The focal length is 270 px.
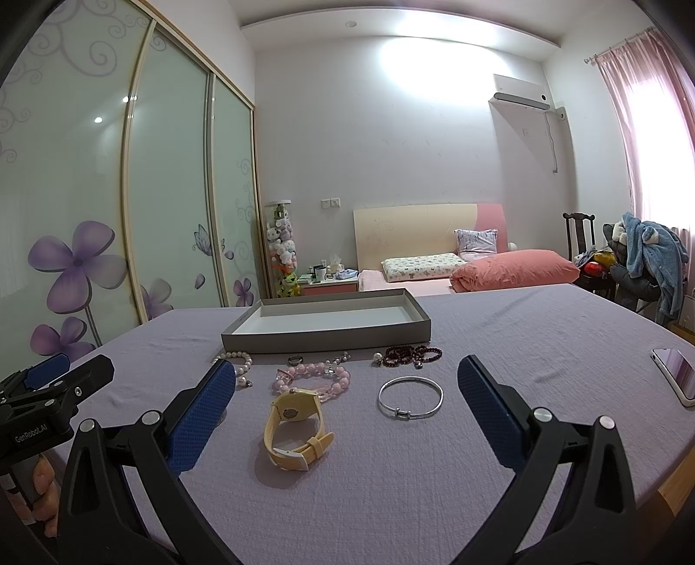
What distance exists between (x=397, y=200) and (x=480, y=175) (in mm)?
898

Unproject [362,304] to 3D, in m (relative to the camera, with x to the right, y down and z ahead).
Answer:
(0.033, 0.047, 0.570)

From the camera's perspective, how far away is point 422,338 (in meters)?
0.379

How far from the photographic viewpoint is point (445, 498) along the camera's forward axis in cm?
13.1

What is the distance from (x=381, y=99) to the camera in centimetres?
215.0

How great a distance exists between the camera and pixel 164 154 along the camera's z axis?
105.3 centimetres

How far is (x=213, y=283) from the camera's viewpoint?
158.8cm

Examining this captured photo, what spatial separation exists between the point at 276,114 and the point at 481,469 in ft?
9.398

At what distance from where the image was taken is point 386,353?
0.362m

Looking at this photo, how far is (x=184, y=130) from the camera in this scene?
120.6 cm

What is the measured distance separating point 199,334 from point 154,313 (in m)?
0.790

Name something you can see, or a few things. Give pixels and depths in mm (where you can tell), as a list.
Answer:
- yellow watch (295, 428): 226 mm
- pink bead bracelet (311, 370)
- thin silver bangle (410, 397)
- phone (677, 376)
- grey tray (325, 340): 381 mm

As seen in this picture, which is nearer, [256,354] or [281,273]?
[256,354]

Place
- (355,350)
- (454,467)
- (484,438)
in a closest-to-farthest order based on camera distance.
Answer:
1. (454,467)
2. (484,438)
3. (355,350)

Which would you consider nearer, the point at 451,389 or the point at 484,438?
the point at 484,438

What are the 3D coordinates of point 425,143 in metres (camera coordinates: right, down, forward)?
(0.736, -1.314, 2.221)

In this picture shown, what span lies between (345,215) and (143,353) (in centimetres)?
216.8

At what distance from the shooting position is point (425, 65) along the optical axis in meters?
2.026
